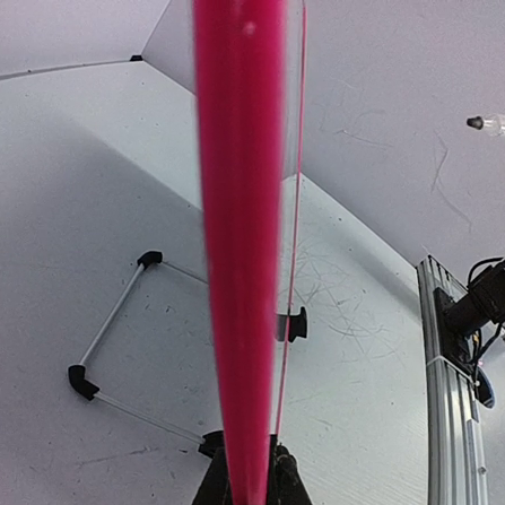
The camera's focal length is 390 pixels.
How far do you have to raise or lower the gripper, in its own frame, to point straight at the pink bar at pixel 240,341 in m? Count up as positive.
0.061
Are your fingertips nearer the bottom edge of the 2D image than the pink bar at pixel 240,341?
yes
